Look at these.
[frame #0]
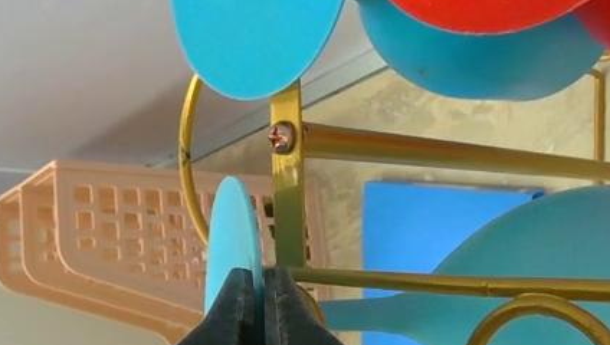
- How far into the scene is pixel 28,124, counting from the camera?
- 67.5 cm
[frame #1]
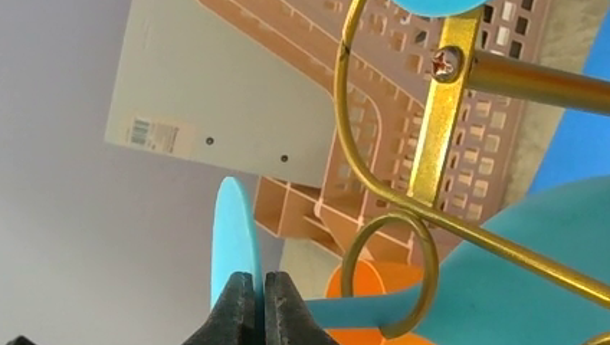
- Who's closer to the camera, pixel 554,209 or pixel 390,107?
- pixel 554,209
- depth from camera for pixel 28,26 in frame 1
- 74.3 cm
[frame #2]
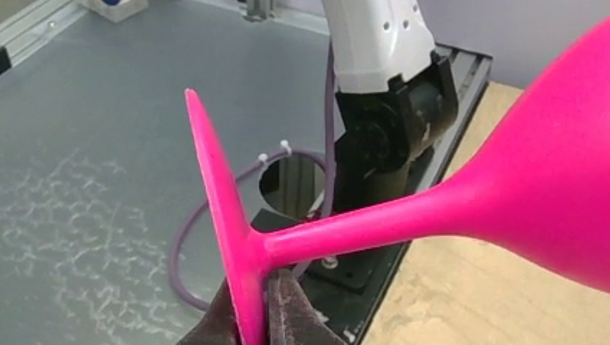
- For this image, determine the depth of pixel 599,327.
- 49.5 cm
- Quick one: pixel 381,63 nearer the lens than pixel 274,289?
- nope
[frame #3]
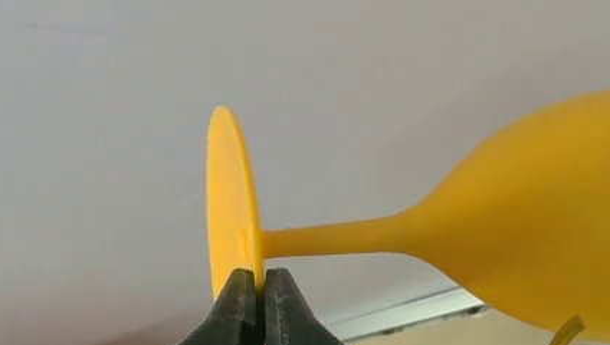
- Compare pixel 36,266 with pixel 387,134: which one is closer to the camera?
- pixel 387,134
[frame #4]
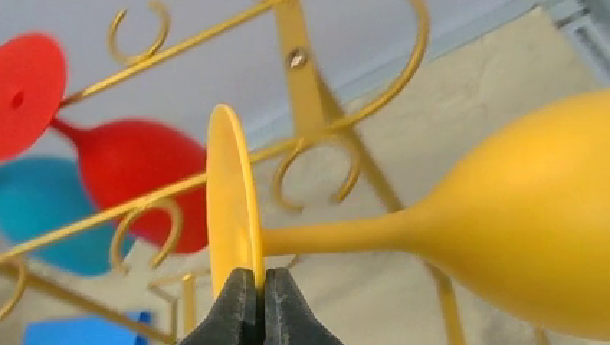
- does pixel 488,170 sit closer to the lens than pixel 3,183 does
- yep
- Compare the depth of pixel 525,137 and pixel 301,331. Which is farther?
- pixel 525,137
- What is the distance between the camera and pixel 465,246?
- 16.8 cm
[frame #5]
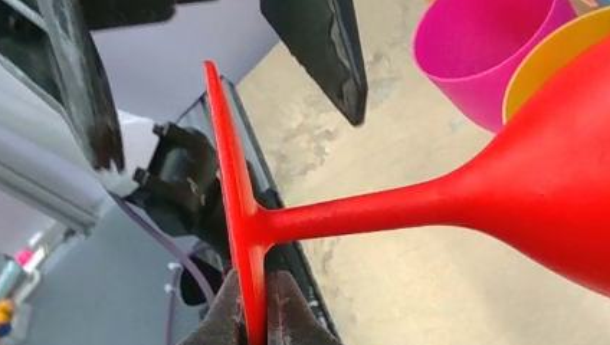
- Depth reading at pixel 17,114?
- 50.8 cm
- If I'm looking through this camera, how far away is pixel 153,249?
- 76.1 cm
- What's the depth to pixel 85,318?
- 78.6 cm
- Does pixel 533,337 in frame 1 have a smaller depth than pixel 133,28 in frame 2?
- yep
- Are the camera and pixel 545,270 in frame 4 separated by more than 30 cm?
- nope
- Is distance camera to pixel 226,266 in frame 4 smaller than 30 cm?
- yep
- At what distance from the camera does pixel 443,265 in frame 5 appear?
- 48.1 cm
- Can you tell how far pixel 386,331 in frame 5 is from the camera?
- 48.3 cm
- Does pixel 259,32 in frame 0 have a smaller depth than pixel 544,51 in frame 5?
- yep
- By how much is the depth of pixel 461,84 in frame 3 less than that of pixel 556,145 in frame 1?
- 18.4 cm
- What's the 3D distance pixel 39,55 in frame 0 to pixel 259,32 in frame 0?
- 40.5 cm
